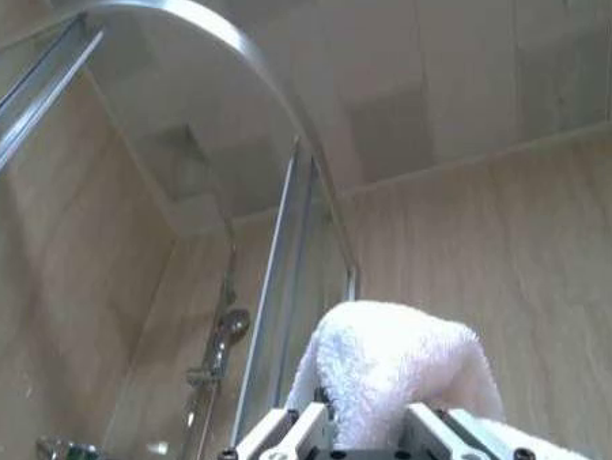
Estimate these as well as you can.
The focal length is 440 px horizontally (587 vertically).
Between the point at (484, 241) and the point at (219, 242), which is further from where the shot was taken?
point at (219, 242)
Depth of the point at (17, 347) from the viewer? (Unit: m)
1.32
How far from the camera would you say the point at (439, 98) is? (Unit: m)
1.60
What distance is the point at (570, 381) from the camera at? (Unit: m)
1.10
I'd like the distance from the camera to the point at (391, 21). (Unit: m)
1.48
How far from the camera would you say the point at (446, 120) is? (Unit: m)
1.63
